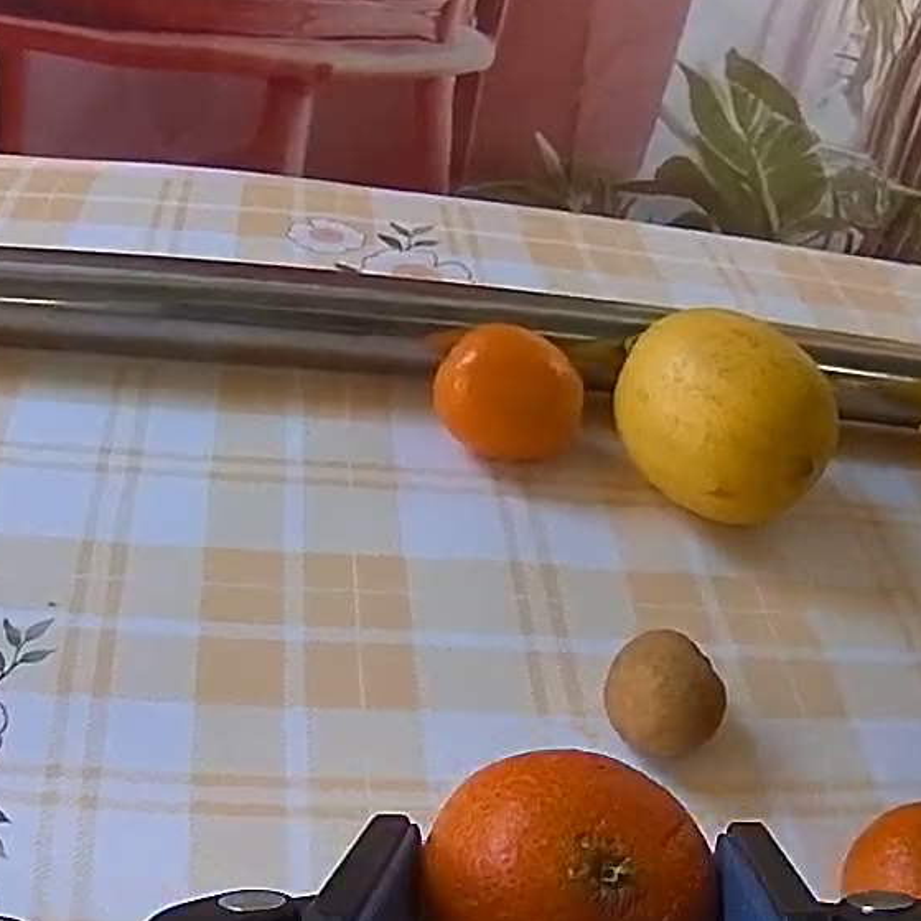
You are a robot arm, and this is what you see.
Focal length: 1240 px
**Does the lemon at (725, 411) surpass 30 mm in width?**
yes

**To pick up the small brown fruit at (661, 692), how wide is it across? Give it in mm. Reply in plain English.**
I'd say 25 mm.

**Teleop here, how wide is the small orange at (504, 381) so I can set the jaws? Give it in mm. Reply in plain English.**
About 40 mm.

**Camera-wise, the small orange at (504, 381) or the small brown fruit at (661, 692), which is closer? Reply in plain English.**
It's the small brown fruit.

